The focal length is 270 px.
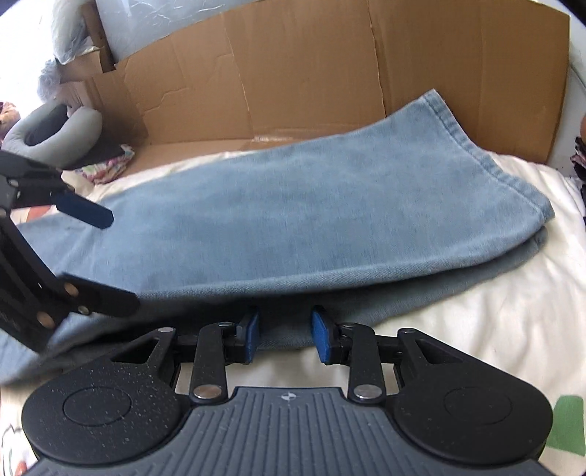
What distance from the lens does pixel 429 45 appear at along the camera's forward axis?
19.5 cm

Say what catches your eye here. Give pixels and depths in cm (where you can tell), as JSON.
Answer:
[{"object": "grey neck pillow", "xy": [54, 129]}, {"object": "jeans", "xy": [293, 219], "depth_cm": 23.1}]

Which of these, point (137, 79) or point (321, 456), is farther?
point (137, 79)

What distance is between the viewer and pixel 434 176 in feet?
0.76

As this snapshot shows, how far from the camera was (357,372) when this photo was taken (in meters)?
0.07

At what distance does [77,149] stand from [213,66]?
33.7 centimetres

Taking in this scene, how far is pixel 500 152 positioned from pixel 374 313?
0.28 m

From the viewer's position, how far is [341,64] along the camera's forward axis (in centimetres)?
26.8

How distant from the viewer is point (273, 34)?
0.891 ft

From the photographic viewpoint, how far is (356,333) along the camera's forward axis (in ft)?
0.29

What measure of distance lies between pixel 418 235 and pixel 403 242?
0.048ft

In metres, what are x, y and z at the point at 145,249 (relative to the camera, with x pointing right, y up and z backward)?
(-0.146, 0.001, -0.244)

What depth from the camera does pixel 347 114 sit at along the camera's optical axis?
32.0 cm

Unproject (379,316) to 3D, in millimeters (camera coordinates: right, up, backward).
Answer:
(51, -39, -149)

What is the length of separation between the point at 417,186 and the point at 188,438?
25.2 centimetres

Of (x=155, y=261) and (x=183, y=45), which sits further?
(x=183, y=45)

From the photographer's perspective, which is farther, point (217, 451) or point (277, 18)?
point (277, 18)

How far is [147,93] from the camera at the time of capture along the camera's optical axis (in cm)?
43.2
